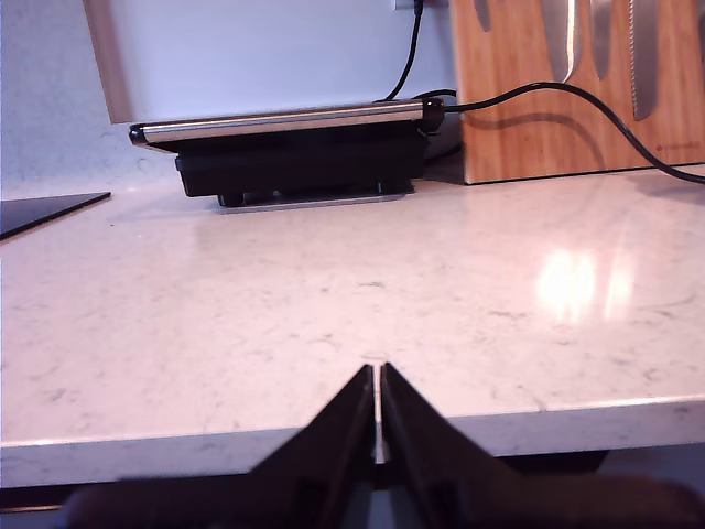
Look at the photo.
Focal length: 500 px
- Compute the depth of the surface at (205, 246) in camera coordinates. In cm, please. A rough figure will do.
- That's 42 cm.
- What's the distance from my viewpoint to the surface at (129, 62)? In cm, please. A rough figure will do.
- The depth is 77 cm.
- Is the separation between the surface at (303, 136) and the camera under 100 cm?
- Yes
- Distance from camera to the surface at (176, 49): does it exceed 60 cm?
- Yes
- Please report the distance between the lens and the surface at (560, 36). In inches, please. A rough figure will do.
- The depth is 23 in.
